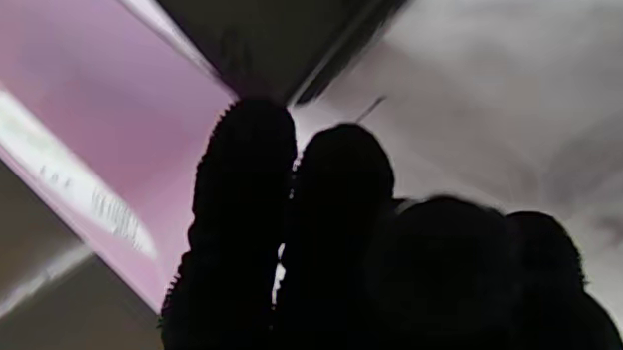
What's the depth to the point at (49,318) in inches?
20.2

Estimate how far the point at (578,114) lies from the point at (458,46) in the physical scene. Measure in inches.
1.1

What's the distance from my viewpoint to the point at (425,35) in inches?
5.1

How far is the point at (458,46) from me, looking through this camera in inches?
5.0

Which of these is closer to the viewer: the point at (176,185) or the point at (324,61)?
point at (324,61)

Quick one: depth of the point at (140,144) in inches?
7.4

